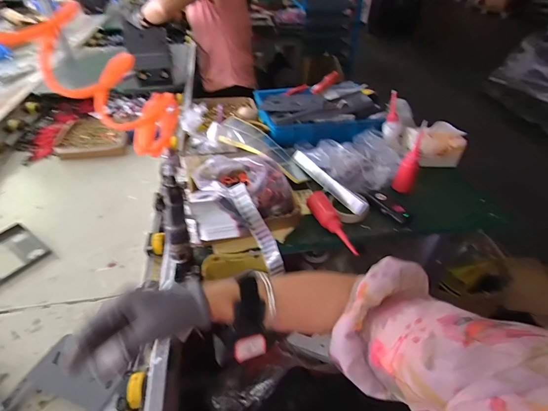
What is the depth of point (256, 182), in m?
0.639
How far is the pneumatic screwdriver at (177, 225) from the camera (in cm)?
56.5
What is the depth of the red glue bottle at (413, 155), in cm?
74.3
